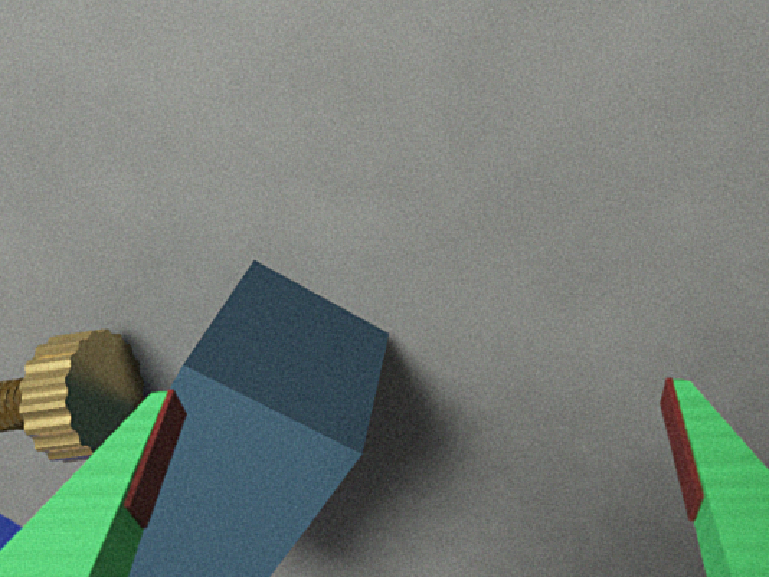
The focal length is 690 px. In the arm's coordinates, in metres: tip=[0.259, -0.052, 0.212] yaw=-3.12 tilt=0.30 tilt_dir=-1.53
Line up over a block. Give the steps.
Block: at (257, 443)
Going straight down, the gripper lands at: (449, 159)
Offset right in the image ≈ -0.059 m
Offset up in the image ≈ -0.066 m
Image right, in the arm's axes = (cos(yaw), sin(yaw)) = (cos(-3.12), sin(-3.12)) = (-1.000, -0.022)
Image up, in the arm's axes = (-sin(yaw), cos(yaw)) = (0.022, -1.000)
Move = offset right × image right + offset up × image up = -0.059 × (-1.000, -0.022) + (-0.066) × (0.022, -1.000) = (0.058, 0.067) m
New position = tip + move = (0.259, -0.052) + (0.058, 0.067) = (0.317, 0.015) m
Distance to move = √(0.058² + 0.067²) = 0.089 m
Already lined up (within 0.02 m)? 0.089 ≥ 0.02, so no
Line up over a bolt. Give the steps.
Bolt: at (62, 396)
Going straight down, the gripper lands at: (449, 159)
Offset right in the image ≈ -0.135 m
Offset up in the image ≈ -0.066 m
Image right, in the arm's axes = (cos(yaw), sin(yaw)) = (cos(-3.12), sin(-3.12)) = (-1.000, -0.022)
Image up, in the arm's axes = (-sin(yaw), cos(yaw)) = (0.022, -1.000)
Move = offset right × image right + offset up × image up = -0.135 × (-1.000, -0.022) + (-0.066) × (0.022, -1.000) = (0.134, 0.069) m
New position = tip + move = (0.259, -0.052) + (0.134, 0.069) = (0.393, 0.017) m
Distance to move = √(0.134² + 0.069²) = 0.151 m
Already lined up (within 0.02 m)? 0.151 ≥ 0.02, so no
